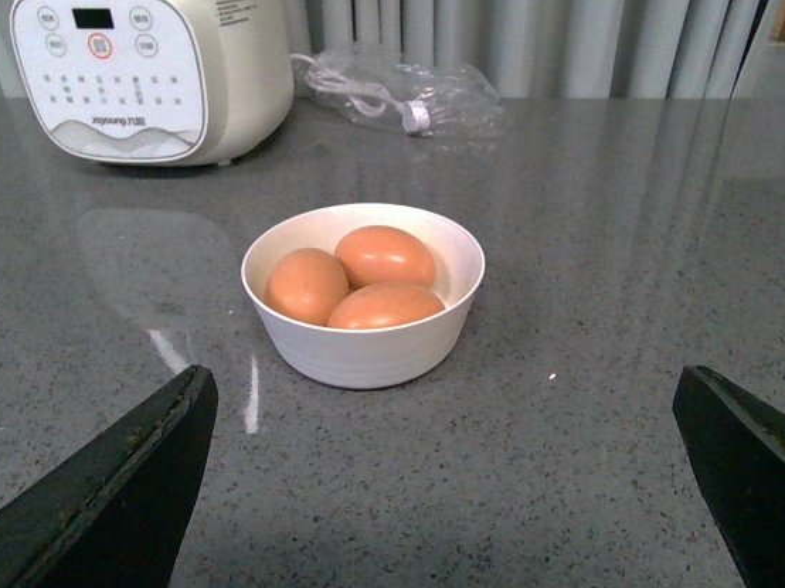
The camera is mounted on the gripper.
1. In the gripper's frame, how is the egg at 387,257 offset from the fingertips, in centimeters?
Move the gripper 1.0 centimeters left, 7.7 centimeters down and 17.6 centimeters forward.
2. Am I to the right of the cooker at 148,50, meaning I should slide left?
yes
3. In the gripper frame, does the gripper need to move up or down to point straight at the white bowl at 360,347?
It's down.
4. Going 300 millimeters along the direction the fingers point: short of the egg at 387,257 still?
no
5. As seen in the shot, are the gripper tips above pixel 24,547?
Yes.
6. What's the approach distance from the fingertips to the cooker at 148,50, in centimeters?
The cooker at 148,50 is 35.6 centimeters ahead.
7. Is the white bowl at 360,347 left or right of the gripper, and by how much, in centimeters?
About 2.0 centimeters left.
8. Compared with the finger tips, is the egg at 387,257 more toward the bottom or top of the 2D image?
The egg at 387,257 is nearer the top of the 2D image than the finger tips.
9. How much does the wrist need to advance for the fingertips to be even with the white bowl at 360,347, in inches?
4.2 inches along the approach axis.
